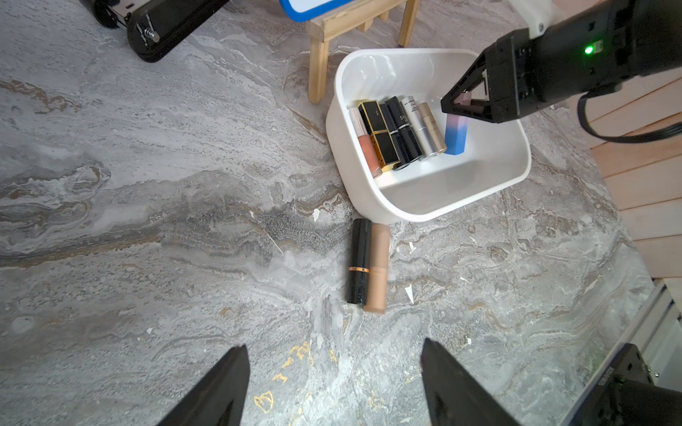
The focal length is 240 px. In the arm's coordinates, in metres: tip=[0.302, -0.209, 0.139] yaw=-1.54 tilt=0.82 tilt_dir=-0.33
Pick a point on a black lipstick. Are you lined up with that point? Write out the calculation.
Black lipstick: at (359, 261)
Where the gripper would land if lowered vertically: (283, 321)
Error right in the image ≈ 0.064 m
Error up in the image ≈ 0.047 m
Image right, in the arm's axes = (cos(yaw), sin(yaw)) = (cos(-1.54), sin(-1.54)) = (0.031, -1.000)
Image up, in the arm's axes = (-sin(yaw), cos(yaw)) = (1.000, 0.031)
Move = error right × image right + error up × image up = 0.064 × (0.031, -1.000) + 0.047 × (1.000, 0.031) = (0.049, -0.063) m
Target = tip + move = (0.302, -0.209) + (0.049, -0.063) = (0.351, -0.272) m
Distance to move = √(0.049² + (-0.063)²) = 0.080 m
Lined up (within 0.02 m)? 0.080 ≥ 0.02, so no
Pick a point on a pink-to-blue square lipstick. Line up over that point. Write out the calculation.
Pink-to-blue square lipstick: at (455, 134)
Where the gripper would land if lowered vertically: (283, 321)
Error right in the image ≈ 0.190 m
Error up in the image ≈ 0.193 m
Image right, in the arm's axes = (cos(yaw), sin(yaw)) = (cos(-1.54), sin(-1.54)) = (0.031, -1.000)
Image up, in the arm's axes = (-sin(yaw), cos(yaw)) = (1.000, 0.031)
Move = error right × image right + error up × image up = 0.190 × (0.031, -1.000) + 0.193 × (1.000, 0.031) = (0.199, -0.184) m
Target = tip + move = (0.302, -0.209) + (0.199, -0.184) = (0.501, -0.393) m
Distance to move = √(0.199² + (-0.184)²) = 0.271 m
Lined up before the move (within 0.02 m)? 0.271 ≥ 0.02, so no
